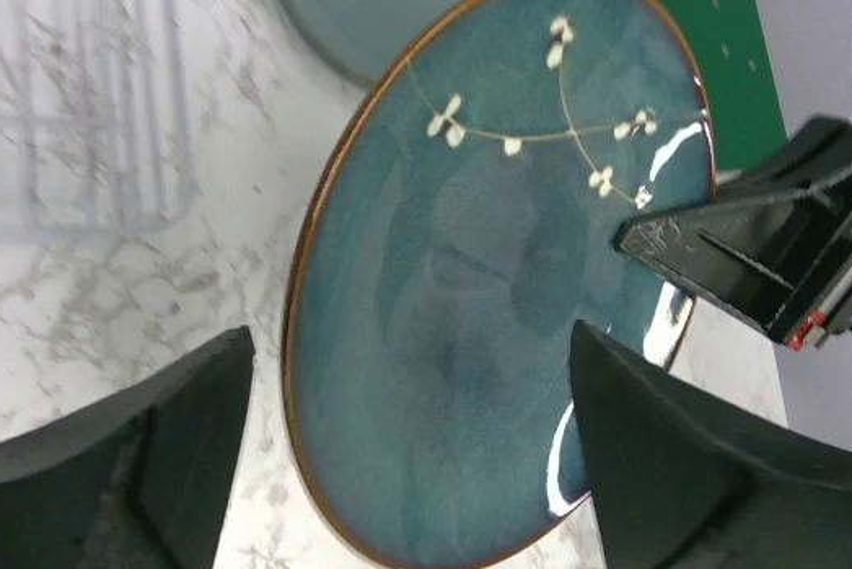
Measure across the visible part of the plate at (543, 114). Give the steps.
Real size: about 20.6 cm
Edge pixels: (331, 524), (659, 7)
Size in pixels = sqrt((659 - 331)^2 + (524 - 7)^2) = 612 px
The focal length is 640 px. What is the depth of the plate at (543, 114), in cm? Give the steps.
Depth = focal length * real size / size in pixels = 640 * 20.6 / 612 = 21.5 cm
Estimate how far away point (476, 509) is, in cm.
23.3
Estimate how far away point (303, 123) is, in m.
0.44
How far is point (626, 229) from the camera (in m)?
0.27
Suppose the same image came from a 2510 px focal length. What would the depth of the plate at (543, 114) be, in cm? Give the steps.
Depth = focal length * real size / size in pixels = 2510 * 20.6 / 612 = 84.5 cm
